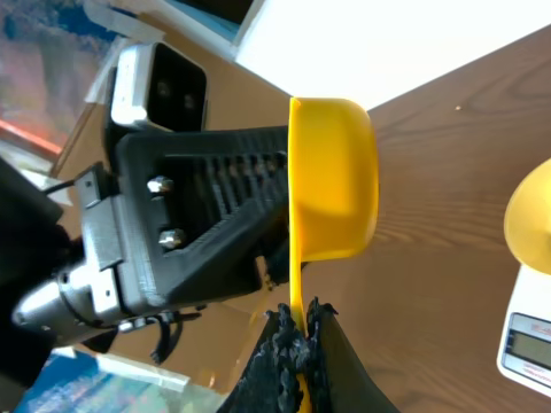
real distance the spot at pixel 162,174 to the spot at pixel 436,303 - 44.8 centimeters
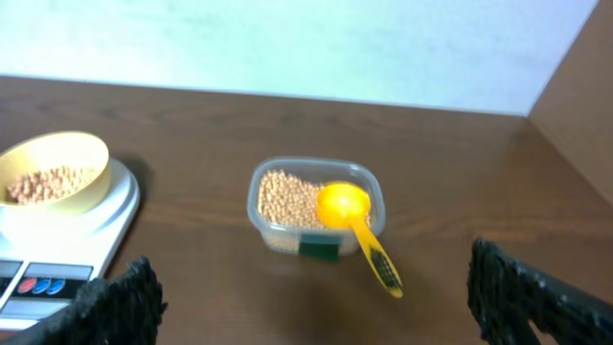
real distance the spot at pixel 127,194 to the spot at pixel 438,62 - 60.5 centimeters
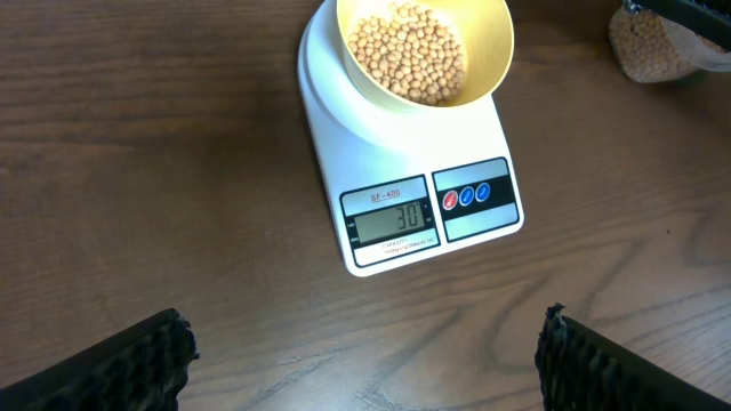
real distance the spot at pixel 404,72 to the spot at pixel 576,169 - 19.0 centimeters
